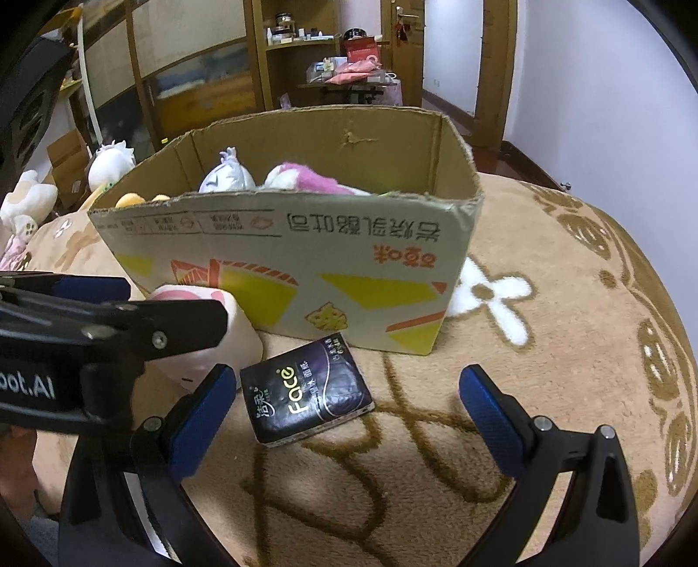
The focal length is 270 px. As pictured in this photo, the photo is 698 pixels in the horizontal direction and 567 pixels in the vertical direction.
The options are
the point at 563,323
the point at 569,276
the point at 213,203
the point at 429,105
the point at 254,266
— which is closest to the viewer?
the point at 213,203

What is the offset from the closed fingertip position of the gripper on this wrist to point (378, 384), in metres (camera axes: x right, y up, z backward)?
(0.016, -0.019, -0.021)

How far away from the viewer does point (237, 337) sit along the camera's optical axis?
0.13 metres

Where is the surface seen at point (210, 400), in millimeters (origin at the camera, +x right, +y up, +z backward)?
(-49, -40, -82)

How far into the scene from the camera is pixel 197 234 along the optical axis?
11.3 cm

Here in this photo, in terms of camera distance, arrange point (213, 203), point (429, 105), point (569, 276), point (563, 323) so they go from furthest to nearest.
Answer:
point (429, 105) > point (569, 276) > point (563, 323) > point (213, 203)

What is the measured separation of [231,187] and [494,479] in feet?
0.81

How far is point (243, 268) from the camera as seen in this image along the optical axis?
0.13 m

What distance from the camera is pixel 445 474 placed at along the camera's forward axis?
109mm

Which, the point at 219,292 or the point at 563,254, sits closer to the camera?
the point at 219,292

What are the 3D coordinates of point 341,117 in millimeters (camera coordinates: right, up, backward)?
(-5, 137, -184)

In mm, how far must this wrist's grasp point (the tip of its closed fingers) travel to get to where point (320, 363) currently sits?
18

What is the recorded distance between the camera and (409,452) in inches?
4.73

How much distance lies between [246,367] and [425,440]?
108mm

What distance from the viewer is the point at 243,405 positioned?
0.473 feet

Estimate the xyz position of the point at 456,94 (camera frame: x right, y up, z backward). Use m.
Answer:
(0.800, 1.446, -1.498)

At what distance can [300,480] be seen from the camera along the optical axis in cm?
11.4

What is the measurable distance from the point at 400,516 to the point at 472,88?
2129 mm

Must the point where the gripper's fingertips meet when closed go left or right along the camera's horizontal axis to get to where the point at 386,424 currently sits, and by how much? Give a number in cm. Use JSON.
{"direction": "right", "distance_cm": 2.0}

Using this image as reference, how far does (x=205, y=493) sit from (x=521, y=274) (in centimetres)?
27.8

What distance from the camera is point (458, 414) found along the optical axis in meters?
0.13

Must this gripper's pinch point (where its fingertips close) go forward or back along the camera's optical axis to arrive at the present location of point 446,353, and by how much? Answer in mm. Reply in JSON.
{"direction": "forward", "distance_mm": 30}

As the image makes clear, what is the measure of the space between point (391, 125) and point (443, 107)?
6.521 feet

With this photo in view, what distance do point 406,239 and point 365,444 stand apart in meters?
0.11

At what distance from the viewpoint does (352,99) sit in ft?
3.82

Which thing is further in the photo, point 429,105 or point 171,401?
point 429,105
